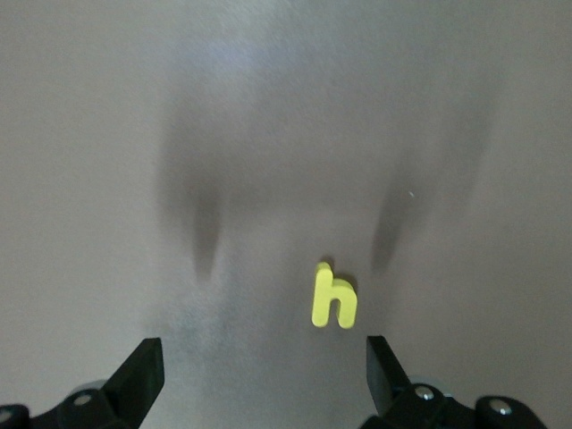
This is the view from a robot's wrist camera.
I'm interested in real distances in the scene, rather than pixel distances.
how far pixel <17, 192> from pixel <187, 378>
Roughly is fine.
roughly 134 millimeters

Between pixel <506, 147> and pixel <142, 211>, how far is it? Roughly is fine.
186 millimeters

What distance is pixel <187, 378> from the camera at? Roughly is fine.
Depth: 200 millimeters.

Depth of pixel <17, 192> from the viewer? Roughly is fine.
170 millimeters from the camera.

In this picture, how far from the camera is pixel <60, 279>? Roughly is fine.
Approximately 182 millimeters.

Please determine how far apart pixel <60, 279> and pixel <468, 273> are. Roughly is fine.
It's about 220 millimeters.

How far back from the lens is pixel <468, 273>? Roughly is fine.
About 188 millimeters from the camera.

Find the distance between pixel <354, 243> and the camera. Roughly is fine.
The camera is 182 millimeters from pixel <354, 243>.

